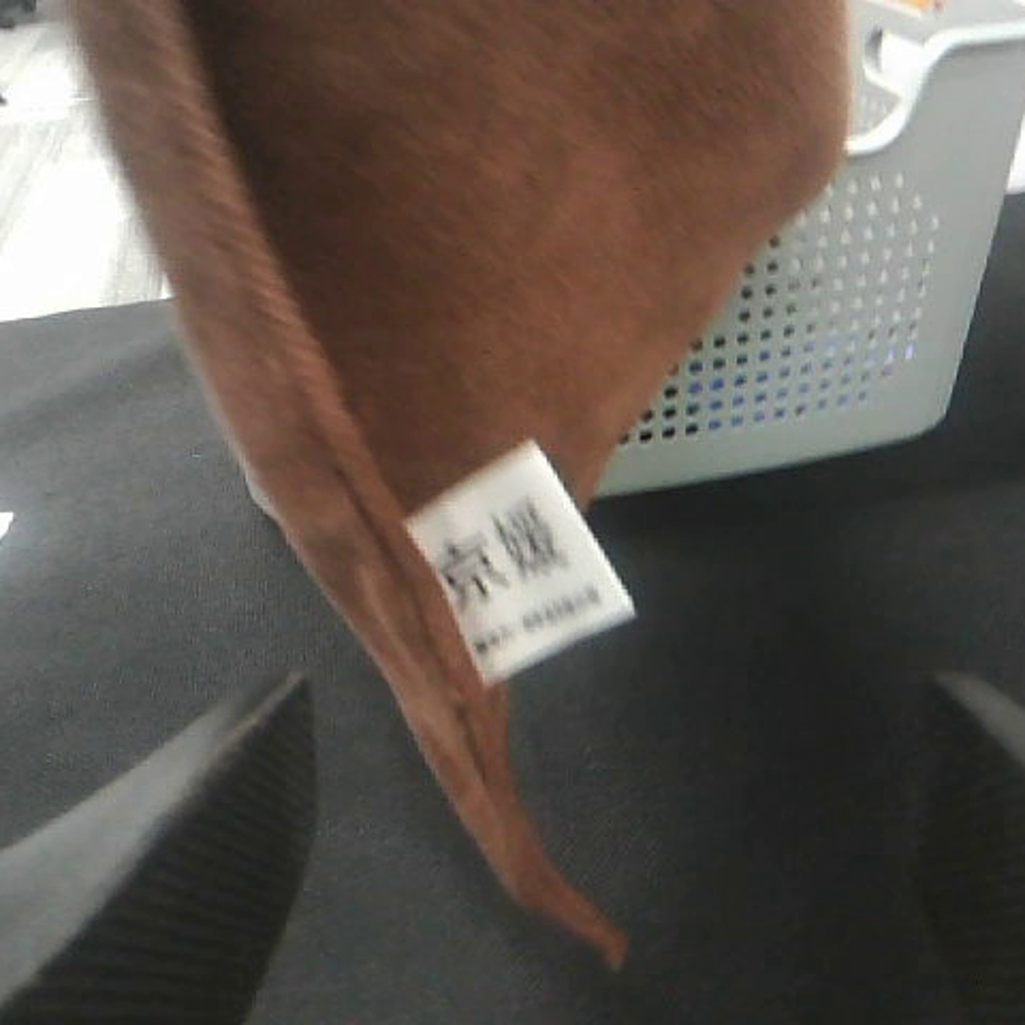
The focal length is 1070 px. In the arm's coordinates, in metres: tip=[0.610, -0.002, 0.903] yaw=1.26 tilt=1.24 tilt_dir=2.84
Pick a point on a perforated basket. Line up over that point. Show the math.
Perforated basket: pixel (870, 319)
Where the gripper would land: below the image
Error right in the image ≈ 0.105 m
Error up in the image ≈ 0.287 m
Image right, in the arm's axes = (cos(yaw), sin(yaw)) = (cos(1.26), sin(1.26)) = (0.306, 0.952)
Image up, in the arm's axes = (-sin(yaw), cos(yaw)) = (-0.952, 0.306)
Move = error right × image right + error up × image up = 0.105 × (0.306, 0.952) + 0.287 × (-0.952, 0.306) = (-0.241, 0.188) m
New position = tip + move = (0.610, -0.002) + (-0.241, 0.188) = (0.369, 0.186) m
Distance to move = √((-0.241)² + 0.188²) = 0.306 m
Lined up before moving (within 0.02 m)? 0.306 ≥ 0.02, so no
